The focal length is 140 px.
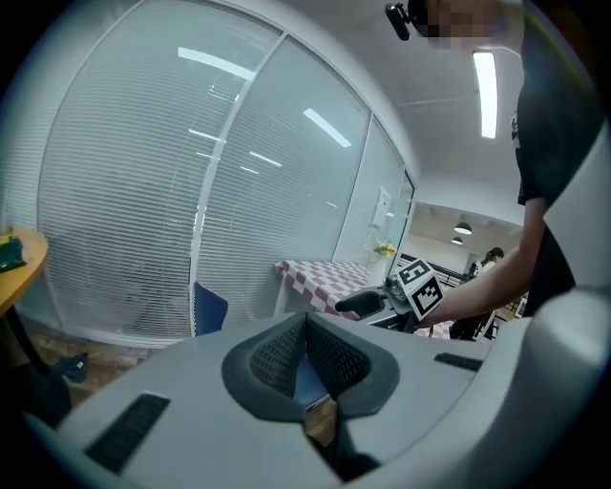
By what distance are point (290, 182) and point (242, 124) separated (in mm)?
483

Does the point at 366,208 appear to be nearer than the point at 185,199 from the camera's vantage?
No

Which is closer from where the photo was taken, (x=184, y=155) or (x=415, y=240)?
(x=184, y=155)

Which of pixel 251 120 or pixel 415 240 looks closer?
pixel 251 120

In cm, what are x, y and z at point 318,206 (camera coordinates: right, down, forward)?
(8.0, -28.5, 116.2)

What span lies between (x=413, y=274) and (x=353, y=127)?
1.533 metres

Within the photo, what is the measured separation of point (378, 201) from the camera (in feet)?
5.639

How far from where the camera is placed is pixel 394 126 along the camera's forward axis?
1568 millimetres

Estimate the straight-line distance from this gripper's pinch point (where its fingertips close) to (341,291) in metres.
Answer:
0.747

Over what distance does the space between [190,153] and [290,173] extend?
2.038 ft

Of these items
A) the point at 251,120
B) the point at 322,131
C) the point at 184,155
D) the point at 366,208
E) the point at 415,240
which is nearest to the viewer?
the point at 184,155

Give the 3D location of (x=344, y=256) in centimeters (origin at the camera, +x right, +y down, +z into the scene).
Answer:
(39.3, 16.8, 155.7)

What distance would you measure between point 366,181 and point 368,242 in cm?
76.6

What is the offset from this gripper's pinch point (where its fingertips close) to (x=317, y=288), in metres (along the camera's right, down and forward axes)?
(0.041, 0.212, 0.665)

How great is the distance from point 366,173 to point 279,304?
156.7 cm

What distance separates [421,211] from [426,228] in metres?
0.605

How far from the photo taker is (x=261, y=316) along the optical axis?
109.8 centimetres

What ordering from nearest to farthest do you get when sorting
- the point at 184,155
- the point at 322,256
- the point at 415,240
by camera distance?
the point at 184,155 → the point at 322,256 → the point at 415,240

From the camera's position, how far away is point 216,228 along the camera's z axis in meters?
0.744

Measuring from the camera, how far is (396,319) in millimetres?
208

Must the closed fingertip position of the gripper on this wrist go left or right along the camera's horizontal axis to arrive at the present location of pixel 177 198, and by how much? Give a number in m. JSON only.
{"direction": "left", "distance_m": 0.685}

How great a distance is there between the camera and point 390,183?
6.077 feet

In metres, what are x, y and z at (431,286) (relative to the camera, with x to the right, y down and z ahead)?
(0.204, 0.074, 0.189)

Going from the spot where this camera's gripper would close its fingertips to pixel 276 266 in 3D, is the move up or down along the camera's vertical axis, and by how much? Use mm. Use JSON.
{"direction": "down", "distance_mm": 138}

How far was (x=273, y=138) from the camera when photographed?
2.607 feet

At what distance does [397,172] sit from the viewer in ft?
6.321

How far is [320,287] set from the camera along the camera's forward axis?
77.3 cm
